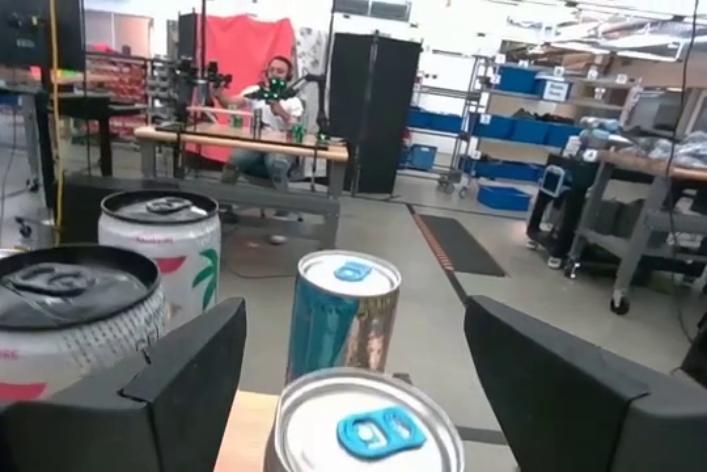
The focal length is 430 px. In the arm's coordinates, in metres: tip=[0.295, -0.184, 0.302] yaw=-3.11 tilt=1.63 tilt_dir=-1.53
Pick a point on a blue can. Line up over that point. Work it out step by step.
Blue can: at (364, 429)
Where the gripper would land: (348, 419)
Error right in the picture: about 0.004 m
Error up in the picture: about -0.002 m
Picture right, in the arm's axes = (cos(yaw), sin(yaw)) = (cos(-3.11), sin(-3.11)) = (-1.000, -0.032)
Picture up, in the arm's axes = (-sin(yaw), cos(yaw)) = (0.032, -1.000)
Move = error right * picture right + error up * picture up = 0.004 * (-1.000, -0.032) + (-0.002) * (0.032, -1.000) = (-0.004, 0.002) m
Target = tip + move = (0.295, -0.184) + (-0.004, 0.002) = (0.291, -0.182) m
Distance to move = sqrt((-0.004)^2 + 0.002^2) = 0.004 m
Lined up before moving (within 0.02 m)? 0.004 < 0.02, so yes
